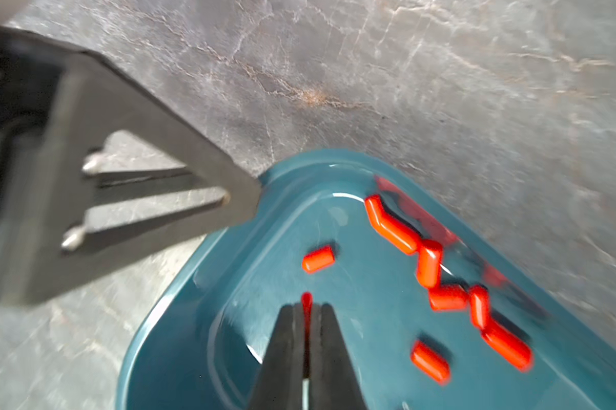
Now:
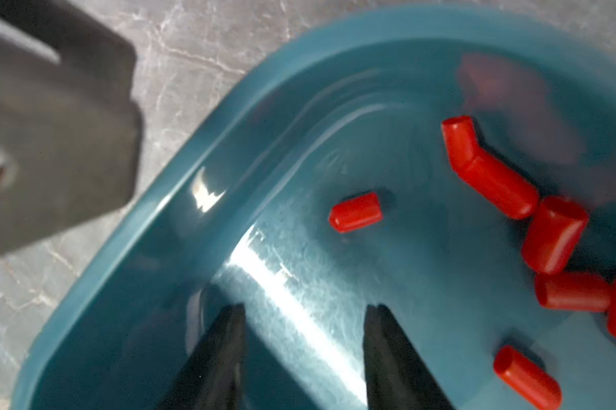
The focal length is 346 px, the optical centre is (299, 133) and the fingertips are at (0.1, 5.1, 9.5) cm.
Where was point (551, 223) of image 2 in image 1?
[427, 255]
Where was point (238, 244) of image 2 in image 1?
[242, 288]
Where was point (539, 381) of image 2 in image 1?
[436, 362]
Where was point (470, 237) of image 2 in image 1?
[386, 267]
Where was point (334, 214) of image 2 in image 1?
[305, 261]
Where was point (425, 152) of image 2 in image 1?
[356, 216]
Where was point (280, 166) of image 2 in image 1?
[269, 232]
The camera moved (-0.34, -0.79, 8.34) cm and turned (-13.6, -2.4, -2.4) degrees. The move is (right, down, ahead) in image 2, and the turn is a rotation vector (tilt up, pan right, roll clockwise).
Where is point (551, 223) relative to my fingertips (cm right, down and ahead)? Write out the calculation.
Match in image 1: (427, 255)
Lens distortion: small
With the camera's turn undone = (427, 255) rotated by (13.6, 2.4, 2.4) degrees = (433, 175)
Disparity in x = 433 - 551 = -118 px
Pixels from centre = 433 - 299 = 134 px
Depth = (focal length · move right - pixels from centre · move ahead) / disparity = (346 · (-0.34) - 134 · 8.34) / (-118) = (-117.64 - 1117.56) / (-118) = -1235.2 / (-118) = 10.5 cm
Right of the camera = (x - centre x) · depth / focal length = (551 - 299) · 10.5 / 346 = 7.6 cm
Down from the camera = (y - centre y) · depth / focal length = (223 - 133) · 10.5 / 346 = 2.7 cm
From the fingertips = (right, down, depth) - fingertips = (7.6, 2.7, 10.5) - (0.1, 5.1, 9.5) = (7.5, -2.4, 1.0) cm
Between the fingers? no
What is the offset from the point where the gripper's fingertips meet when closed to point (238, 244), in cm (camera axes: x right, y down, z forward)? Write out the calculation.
Match in image 1: (242, 288)
Lens distortion: small, but non-square pixels can throw off triangulation
Depth ≈ 13.4 cm
Right of the camera ≈ -2.4 cm
Down from the camera ≈ 4.0 cm
From the fingertips = (right, down, depth) - fingertips = (-2.4, 4.0, 13.4) - (0.1, 5.1, 9.5) = (-2.5, -1.1, 3.9) cm
Between the fingers? no
